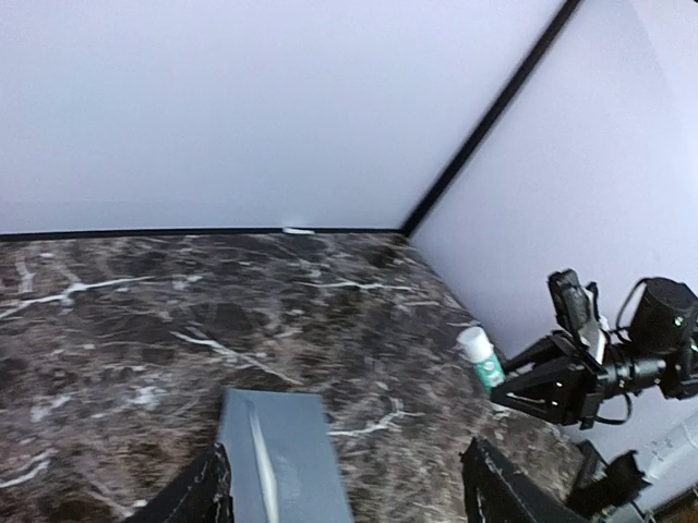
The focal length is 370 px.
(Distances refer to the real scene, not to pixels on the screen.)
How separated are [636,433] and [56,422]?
3.374 feet

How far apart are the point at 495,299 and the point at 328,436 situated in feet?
1.99

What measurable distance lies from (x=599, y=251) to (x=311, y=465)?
0.71 m

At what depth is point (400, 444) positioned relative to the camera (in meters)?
0.45

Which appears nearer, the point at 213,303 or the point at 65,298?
the point at 65,298

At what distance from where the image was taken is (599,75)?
62.4cm

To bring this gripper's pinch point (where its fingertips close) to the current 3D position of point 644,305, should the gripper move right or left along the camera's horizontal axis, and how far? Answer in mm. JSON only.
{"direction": "right", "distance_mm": 288}

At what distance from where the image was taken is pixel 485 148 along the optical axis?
852mm

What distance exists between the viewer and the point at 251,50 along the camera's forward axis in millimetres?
418

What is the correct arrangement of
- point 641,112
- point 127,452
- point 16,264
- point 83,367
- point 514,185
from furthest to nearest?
point 514,185
point 641,112
point 16,264
point 83,367
point 127,452

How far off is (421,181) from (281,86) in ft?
1.63

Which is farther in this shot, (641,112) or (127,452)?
(641,112)

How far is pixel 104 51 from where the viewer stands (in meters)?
0.31

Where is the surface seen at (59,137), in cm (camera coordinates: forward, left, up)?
(34.0, 33.2, 14.8)

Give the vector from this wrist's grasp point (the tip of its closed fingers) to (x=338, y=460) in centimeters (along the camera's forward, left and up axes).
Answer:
(30.0, 0.4, -17.4)

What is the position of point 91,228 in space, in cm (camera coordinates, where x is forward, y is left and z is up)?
(45.4, 35.6, 5.0)

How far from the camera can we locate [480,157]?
2.834ft

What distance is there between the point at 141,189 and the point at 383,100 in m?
0.43

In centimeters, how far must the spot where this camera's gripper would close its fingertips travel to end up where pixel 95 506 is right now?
29.4

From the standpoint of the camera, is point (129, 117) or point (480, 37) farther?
point (480, 37)

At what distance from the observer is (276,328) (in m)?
0.50

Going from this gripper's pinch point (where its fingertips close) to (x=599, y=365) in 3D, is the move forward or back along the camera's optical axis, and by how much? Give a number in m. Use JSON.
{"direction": "forward", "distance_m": 0.184}

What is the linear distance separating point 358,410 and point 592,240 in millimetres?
615

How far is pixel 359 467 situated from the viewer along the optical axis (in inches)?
15.64

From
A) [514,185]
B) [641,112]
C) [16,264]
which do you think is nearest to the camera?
[16,264]

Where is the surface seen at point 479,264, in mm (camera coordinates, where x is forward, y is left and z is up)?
(886, -346, -3)

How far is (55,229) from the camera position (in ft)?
1.36
